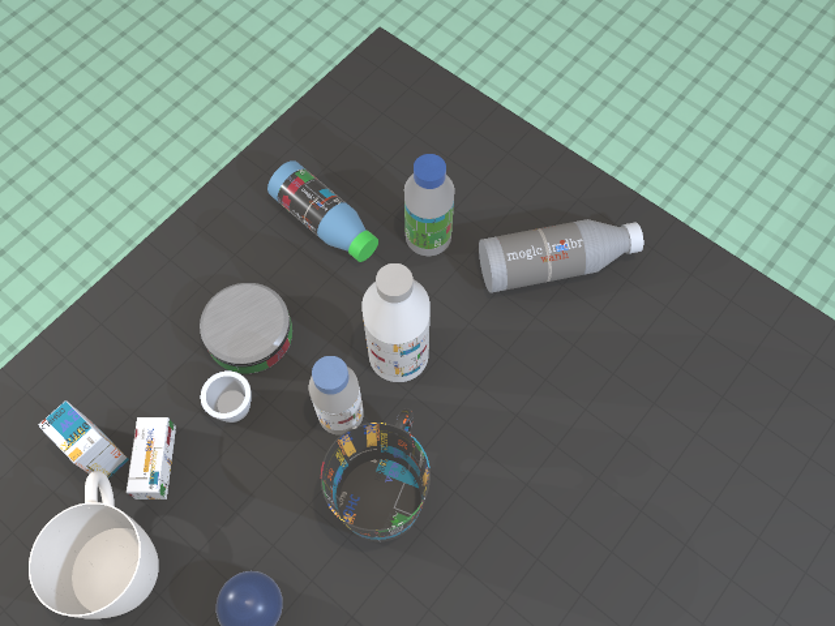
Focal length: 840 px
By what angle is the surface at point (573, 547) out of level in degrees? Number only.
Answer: 0
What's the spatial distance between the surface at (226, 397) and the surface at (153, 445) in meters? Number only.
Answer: 0.080
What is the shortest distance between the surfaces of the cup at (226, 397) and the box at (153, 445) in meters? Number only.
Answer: 0.033
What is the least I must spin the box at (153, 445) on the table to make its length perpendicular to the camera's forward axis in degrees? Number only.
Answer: 90
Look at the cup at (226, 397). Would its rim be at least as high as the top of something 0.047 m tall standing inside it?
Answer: no
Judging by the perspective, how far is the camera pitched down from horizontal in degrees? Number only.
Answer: 65
